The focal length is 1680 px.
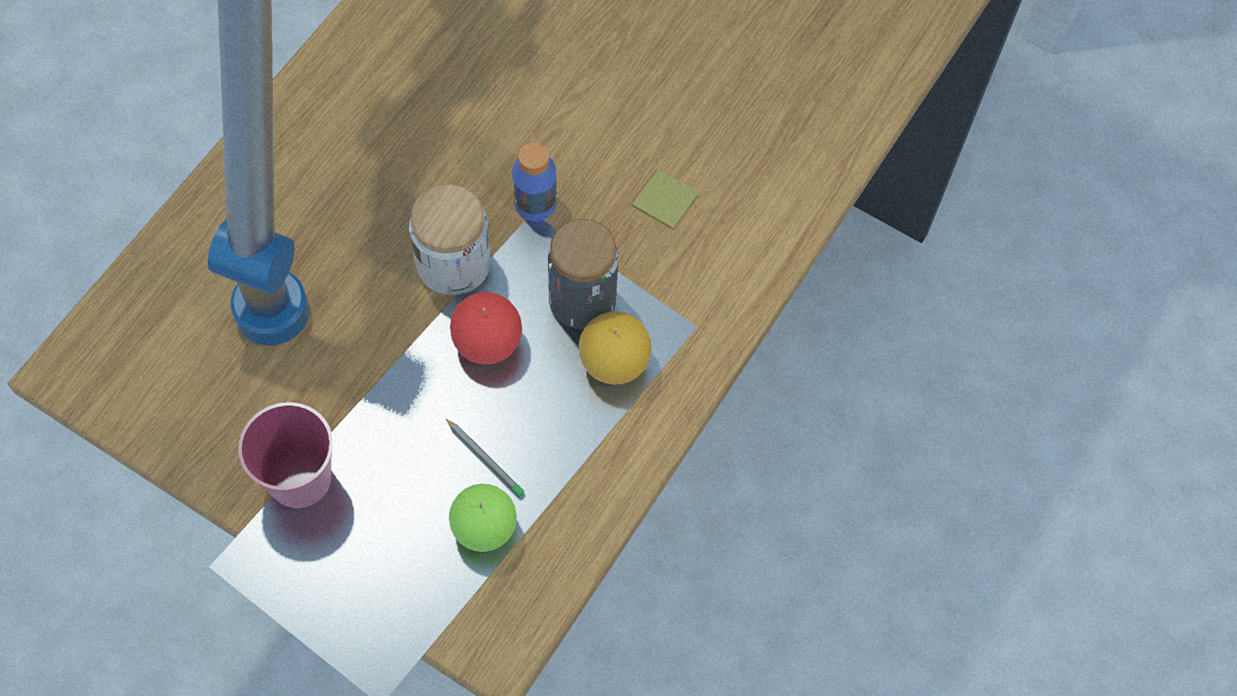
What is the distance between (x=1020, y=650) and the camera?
7.879 ft

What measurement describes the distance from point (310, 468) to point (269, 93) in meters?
0.389

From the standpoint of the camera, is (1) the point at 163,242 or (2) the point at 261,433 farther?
(1) the point at 163,242

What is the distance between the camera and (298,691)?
7.713 ft

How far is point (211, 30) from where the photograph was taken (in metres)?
2.806

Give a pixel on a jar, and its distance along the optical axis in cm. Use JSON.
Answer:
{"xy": [582, 272], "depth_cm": 160.0}

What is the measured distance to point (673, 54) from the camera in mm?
1849

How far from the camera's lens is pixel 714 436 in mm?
2526

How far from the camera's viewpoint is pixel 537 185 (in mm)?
1694

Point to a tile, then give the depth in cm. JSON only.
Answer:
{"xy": [665, 199], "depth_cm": 176.7}

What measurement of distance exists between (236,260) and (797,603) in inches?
45.10

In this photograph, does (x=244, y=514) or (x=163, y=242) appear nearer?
(x=244, y=514)

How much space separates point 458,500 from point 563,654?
862 millimetres

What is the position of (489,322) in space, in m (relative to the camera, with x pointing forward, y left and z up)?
(1.635, 0.125, 0.024)

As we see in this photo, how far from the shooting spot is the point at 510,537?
5.290ft

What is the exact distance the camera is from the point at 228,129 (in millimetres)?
1453

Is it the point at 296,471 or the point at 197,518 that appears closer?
the point at 296,471

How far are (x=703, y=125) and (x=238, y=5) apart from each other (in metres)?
0.609

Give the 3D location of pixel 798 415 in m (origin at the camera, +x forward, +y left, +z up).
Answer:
(2.544, -0.271, -0.102)
